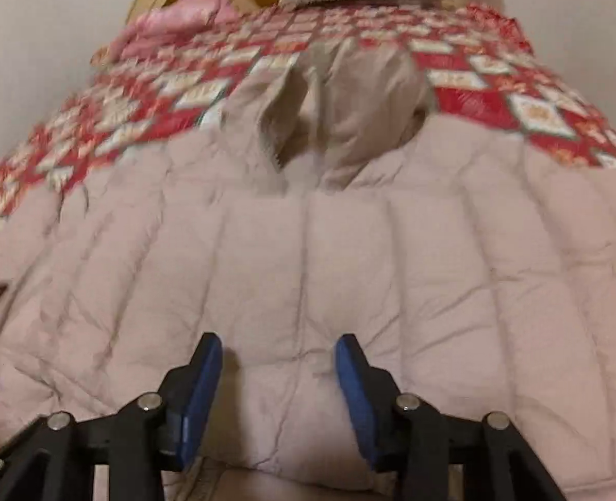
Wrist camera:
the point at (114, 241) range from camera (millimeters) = 197
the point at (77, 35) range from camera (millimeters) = 1201
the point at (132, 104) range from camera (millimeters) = 493
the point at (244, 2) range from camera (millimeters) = 1128
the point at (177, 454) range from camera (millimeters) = 60
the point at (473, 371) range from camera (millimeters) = 121
